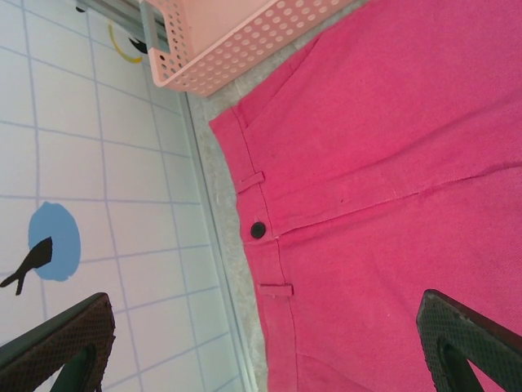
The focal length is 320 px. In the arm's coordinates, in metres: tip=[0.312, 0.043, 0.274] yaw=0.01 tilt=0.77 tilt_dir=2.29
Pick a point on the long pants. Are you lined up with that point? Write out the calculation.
Long pants: at (392, 162)
Going straight down, the gripper lands at: (409, 250)
Error right in the image ~ -0.012 m
Error up in the image ~ 0.090 m
Image right, in the arm's axes = (cos(yaw), sin(yaw)) = (cos(0.01), sin(0.01)) = (1.000, 0.010)
Image up, in the arm's axes = (-sin(yaw), cos(yaw)) = (-0.010, 1.000)
Move = error right * image right + error up * image up = -0.012 * (1.000, 0.010) + 0.090 * (-0.010, 1.000) = (-0.013, 0.090) m
Target = tip + move = (0.312, 0.043) + (-0.013, 0.090) = (0.299, 0.133) m
Length of the move = sqrt((-0.013)**2 + 0.090**2) = 0.091 m
Lined up (within 0.02 m)? 0.091 >= 0.02, so no
